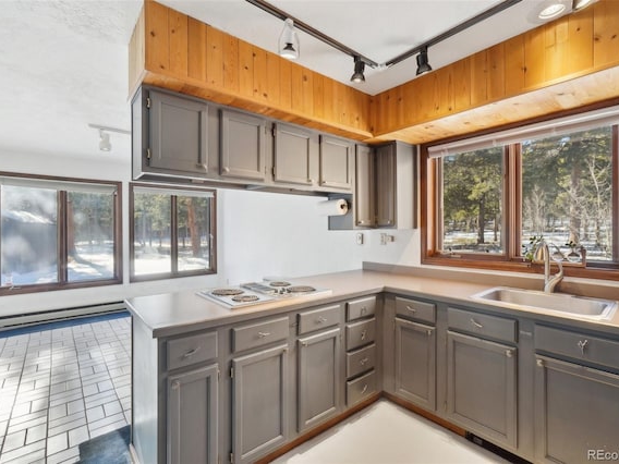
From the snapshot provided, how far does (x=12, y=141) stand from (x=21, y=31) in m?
2.88

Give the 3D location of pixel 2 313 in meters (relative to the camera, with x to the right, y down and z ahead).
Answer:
(-4.19, 1.11, 4.38)

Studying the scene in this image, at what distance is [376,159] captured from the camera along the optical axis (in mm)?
3062

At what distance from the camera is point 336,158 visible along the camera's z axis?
9.01ft

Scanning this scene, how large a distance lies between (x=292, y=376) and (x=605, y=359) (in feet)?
5.25

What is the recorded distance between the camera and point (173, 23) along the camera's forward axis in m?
1.74

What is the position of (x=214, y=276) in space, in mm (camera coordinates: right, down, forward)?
(-1848, 858, 6224)

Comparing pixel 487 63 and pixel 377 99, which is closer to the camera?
pixel 487 63

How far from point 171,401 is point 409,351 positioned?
63.7 inches

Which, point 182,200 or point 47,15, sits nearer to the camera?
point 47,15

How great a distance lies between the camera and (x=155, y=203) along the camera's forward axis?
18.5 ft

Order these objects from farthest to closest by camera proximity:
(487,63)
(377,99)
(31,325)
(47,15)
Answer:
1. (31,325)
2. (377,99)
3. (487,63)
4. (47,15)

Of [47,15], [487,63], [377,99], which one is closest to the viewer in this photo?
[47,15]

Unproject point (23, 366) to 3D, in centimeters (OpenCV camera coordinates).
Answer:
(-288, 135, 322)

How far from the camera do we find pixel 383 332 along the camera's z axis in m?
2.49

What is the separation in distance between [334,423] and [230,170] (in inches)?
74.4

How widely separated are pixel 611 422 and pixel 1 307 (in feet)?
20.8

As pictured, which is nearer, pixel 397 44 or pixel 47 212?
pixel 397 44

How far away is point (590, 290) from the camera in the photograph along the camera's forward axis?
207cm

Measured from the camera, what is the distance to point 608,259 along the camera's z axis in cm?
210

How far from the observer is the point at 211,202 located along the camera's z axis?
6189mm

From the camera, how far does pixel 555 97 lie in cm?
197

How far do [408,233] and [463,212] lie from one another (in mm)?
522
